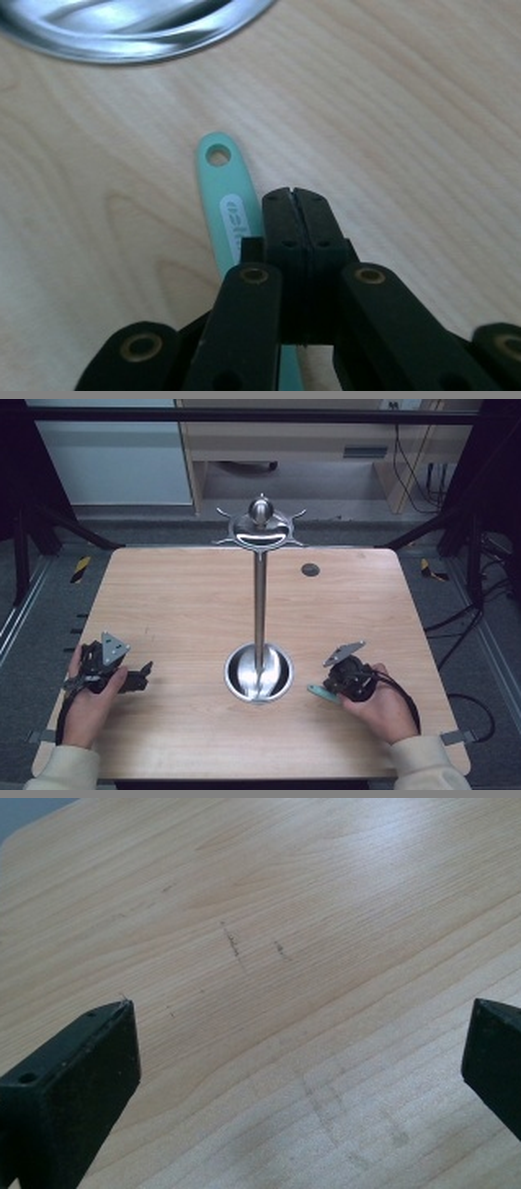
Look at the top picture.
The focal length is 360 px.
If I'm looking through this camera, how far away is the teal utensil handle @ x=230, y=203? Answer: About 4.5 inches.
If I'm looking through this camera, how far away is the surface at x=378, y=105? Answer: About 5.1 inches.
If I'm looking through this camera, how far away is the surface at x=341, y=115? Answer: About 5.0 inches.
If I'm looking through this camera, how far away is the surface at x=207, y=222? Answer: About 4.6 inches.
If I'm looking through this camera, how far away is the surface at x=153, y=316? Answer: About 4.3 inches.
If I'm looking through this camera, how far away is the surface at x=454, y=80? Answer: About 5.2 inches.
